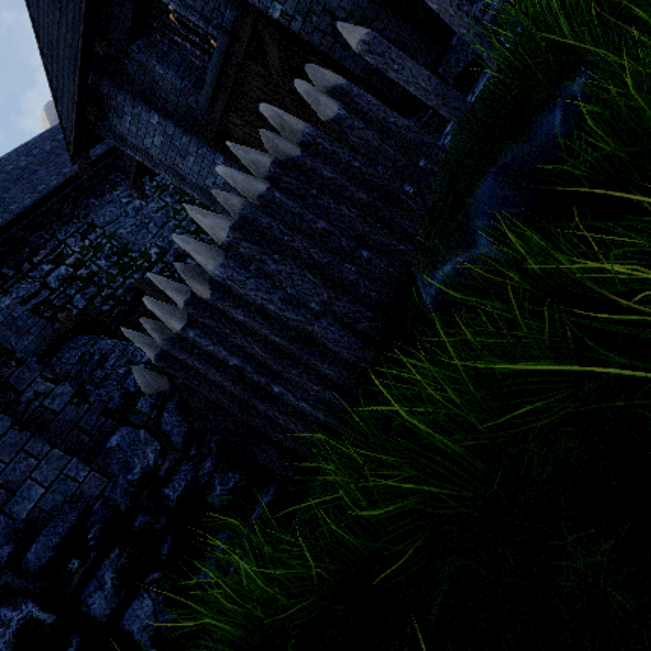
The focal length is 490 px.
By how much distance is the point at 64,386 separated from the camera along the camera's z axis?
4512 millimetres

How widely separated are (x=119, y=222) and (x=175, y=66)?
13.7 meters

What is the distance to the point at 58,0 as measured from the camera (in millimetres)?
8330

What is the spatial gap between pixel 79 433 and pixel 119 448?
401 millimetres

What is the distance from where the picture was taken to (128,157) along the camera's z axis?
1386 cm

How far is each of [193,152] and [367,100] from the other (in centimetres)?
586

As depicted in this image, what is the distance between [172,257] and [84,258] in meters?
3.60

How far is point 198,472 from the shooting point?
4585mm

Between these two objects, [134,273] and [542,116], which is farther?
[134,273]

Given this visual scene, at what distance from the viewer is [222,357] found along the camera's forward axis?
4.55m

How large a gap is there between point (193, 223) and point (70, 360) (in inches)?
539

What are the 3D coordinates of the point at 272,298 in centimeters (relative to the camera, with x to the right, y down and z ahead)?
(-47, -25, 418)

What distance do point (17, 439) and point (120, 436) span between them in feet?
2.70

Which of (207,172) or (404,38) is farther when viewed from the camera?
(207,172)

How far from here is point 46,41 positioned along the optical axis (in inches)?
369

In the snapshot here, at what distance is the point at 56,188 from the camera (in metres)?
19.4

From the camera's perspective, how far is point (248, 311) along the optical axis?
428 centimetres

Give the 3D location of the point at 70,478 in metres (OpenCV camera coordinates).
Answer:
(-2.11, 1.25, 4.00)

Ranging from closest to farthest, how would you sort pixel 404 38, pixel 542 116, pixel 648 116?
pixel 648 116, pixel 542 116, pixel 404 38

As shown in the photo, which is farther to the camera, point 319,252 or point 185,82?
point 185,82

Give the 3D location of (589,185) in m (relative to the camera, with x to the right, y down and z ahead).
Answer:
(1.34, -0.72, 2.51)

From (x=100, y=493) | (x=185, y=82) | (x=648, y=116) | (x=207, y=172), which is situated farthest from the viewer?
(x=207, y=172)

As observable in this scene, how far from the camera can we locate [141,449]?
14.4 ft
